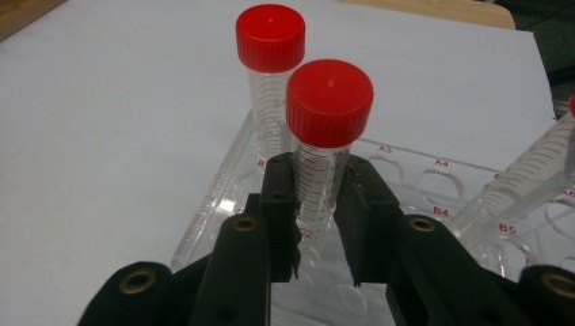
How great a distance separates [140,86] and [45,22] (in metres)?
0.159

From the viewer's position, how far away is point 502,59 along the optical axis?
0.915ft

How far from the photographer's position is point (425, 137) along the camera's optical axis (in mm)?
225

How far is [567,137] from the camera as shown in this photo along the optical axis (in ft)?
0.277

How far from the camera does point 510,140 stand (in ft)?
0.733

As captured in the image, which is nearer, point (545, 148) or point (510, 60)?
point (545, 148)

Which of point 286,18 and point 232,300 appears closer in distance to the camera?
point 232,300

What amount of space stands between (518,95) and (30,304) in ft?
1.228

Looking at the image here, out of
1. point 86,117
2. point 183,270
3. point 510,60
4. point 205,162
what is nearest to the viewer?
point 183,270

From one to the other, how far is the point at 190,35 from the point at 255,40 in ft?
0.824

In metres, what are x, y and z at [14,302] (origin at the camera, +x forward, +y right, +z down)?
(0.159, -0.147, 0.075)

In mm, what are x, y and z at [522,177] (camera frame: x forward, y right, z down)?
(101, 81, 5)

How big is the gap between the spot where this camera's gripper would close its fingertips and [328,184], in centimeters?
2.9

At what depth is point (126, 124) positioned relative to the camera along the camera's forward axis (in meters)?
0.231

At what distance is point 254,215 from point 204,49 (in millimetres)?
254

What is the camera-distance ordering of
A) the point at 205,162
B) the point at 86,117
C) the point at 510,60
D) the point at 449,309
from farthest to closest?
1. the point at 510,60
2. the point at 86,117
3. the point at 205,162
4. the point at 449,309

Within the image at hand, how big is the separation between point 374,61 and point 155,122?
0.661ft

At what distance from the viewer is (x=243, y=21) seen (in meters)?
0.086

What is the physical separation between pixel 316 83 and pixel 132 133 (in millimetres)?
210

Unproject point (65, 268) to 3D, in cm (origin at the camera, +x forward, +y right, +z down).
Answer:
(16.9, -12.8, 6.1)

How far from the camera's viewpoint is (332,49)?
286 millimetres

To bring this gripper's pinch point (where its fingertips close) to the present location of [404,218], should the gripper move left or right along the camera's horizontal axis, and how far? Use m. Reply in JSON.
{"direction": "right", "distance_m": 0.021}

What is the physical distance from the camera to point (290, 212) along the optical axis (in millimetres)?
76

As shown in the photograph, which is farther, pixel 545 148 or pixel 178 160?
pixel 178 160

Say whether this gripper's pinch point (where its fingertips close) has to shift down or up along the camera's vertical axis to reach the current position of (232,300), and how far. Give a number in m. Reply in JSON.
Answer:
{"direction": "down", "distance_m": 0.017}

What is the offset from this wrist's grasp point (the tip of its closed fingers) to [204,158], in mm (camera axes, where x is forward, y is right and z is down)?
(101, -69, -10)

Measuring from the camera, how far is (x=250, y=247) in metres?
0.063
